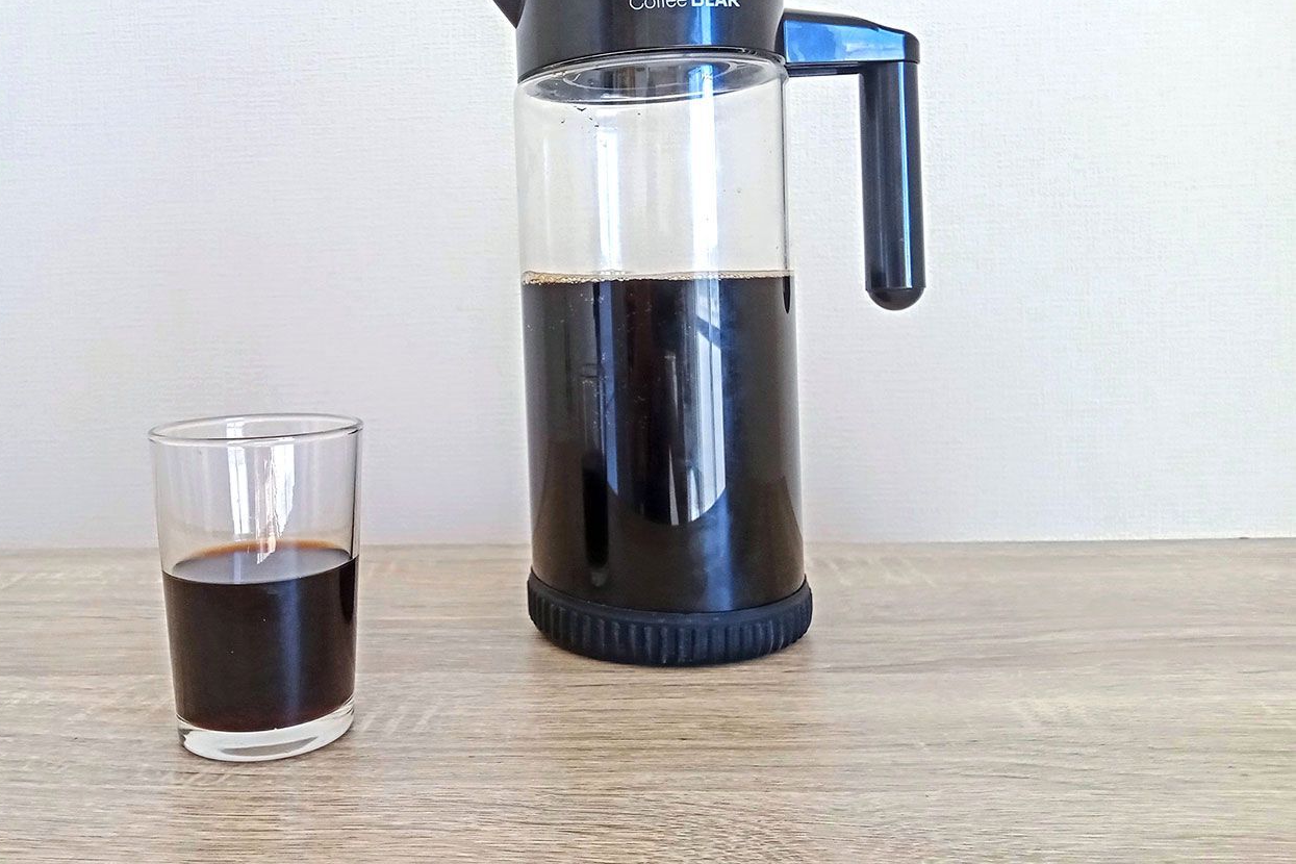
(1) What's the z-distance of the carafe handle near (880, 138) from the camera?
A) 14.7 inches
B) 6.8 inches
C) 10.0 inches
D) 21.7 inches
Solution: D
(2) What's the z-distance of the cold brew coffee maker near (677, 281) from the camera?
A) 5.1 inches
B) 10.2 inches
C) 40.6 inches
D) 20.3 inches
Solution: D
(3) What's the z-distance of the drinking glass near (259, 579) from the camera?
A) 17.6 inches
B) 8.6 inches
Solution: A
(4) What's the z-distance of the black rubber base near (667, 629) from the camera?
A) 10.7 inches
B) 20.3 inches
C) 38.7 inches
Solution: B
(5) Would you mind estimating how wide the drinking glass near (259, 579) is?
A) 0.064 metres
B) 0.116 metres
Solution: A
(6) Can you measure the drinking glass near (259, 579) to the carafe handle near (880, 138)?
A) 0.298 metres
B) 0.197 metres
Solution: A
